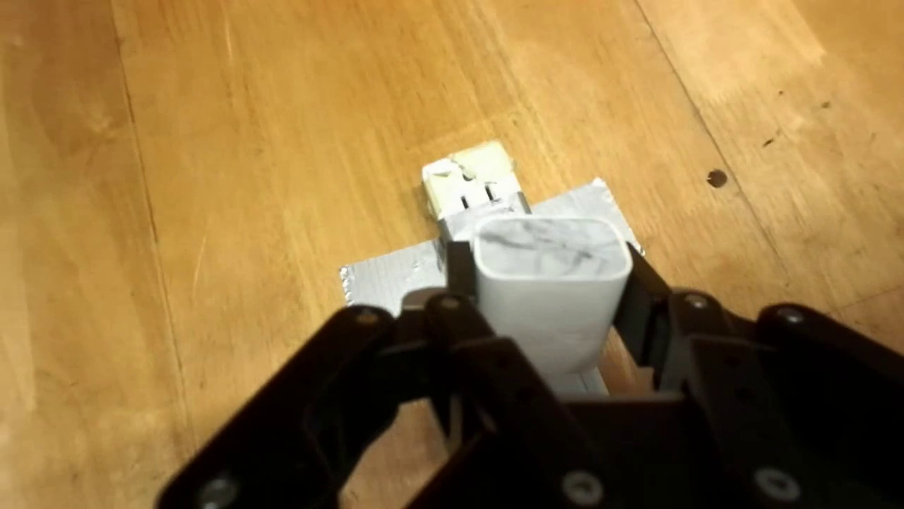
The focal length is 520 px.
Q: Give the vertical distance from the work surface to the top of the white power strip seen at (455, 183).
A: 30 mm.
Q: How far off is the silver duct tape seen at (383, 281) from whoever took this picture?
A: 275 mm.
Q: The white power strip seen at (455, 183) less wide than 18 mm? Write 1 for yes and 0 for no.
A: 0
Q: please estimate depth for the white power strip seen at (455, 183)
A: 256 mm.
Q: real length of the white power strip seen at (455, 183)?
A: 46 mm.
